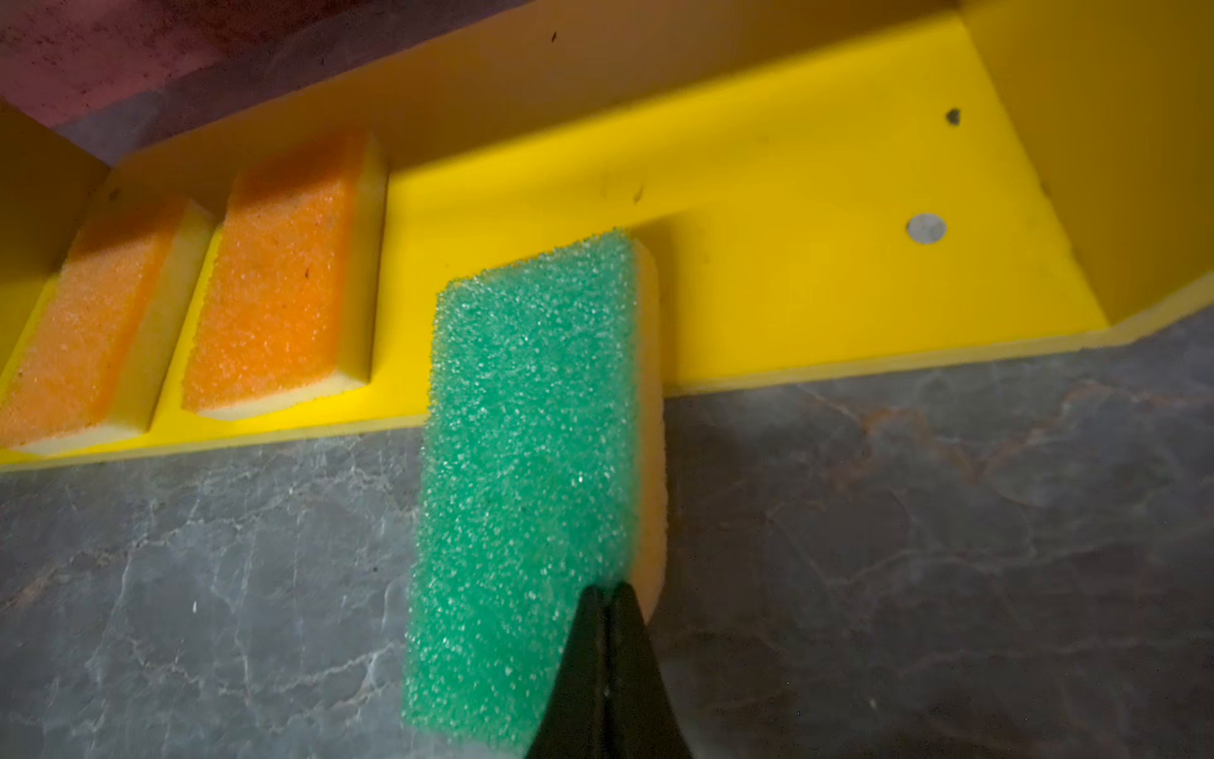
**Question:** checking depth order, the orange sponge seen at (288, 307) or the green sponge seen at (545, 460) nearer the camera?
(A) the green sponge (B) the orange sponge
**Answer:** (A)

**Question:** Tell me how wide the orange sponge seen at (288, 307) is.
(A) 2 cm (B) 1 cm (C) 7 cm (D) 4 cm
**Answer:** (C)

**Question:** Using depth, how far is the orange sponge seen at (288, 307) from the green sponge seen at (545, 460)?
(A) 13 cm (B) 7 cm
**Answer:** (A)

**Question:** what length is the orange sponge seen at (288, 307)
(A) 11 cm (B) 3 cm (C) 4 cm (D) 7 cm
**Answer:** (A)

